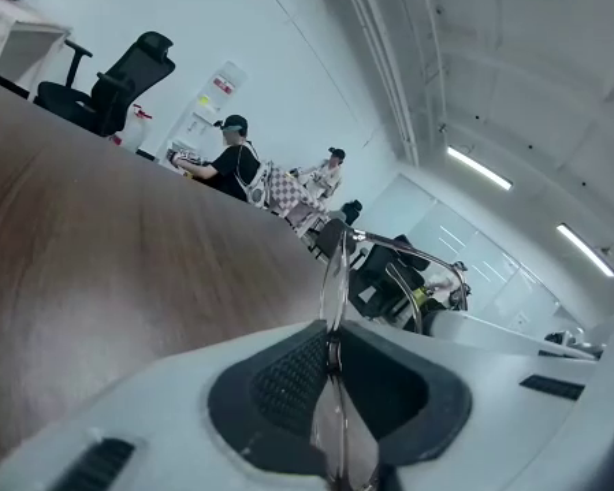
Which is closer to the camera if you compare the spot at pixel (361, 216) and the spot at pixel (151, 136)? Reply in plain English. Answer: Between the spot at pixel (361, 216) and the spot at pixel (151, 136), the one more in the foreground is the spot at pixel (151, 136).
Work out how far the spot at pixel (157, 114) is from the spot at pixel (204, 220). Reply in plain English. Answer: distance from the spot at pixel (157, 114) to the spot at pixel (204, 220) is roughly 6.4 ft
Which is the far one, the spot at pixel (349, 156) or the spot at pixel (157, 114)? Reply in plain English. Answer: Of the spot at pixel (349, 156) and the spot at pixel (157, 114), the more distant from the viewpoint is the spot at pixel (349, 156).
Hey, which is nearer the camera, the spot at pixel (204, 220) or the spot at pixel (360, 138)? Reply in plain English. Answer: For the spot at pixel (204, 220) versus the spot at pixel (360, 138), closer to the camera is the spot at pixel (204, 220).
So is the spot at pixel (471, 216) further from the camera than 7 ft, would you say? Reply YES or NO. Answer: YES
